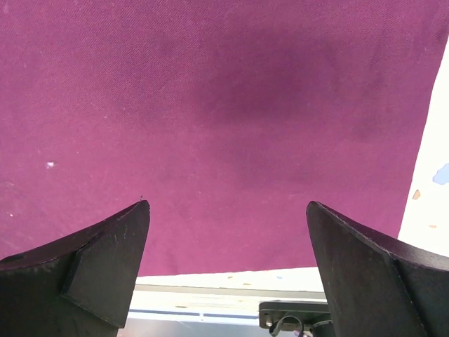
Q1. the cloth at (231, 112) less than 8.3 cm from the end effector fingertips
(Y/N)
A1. Y

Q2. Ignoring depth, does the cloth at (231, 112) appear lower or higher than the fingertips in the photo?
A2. higher

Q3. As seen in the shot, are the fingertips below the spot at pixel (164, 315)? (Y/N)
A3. N

